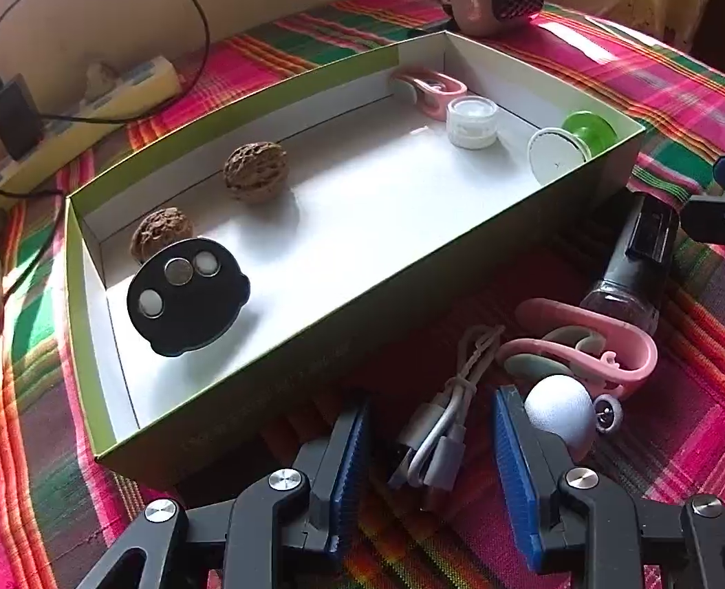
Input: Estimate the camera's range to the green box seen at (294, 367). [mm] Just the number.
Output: 114
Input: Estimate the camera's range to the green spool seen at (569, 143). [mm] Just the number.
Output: 149
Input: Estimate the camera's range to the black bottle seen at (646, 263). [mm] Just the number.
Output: 120
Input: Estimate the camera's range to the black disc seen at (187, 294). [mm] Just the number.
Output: 143
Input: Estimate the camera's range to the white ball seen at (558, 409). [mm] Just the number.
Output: 98
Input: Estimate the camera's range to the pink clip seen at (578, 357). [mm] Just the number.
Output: 111
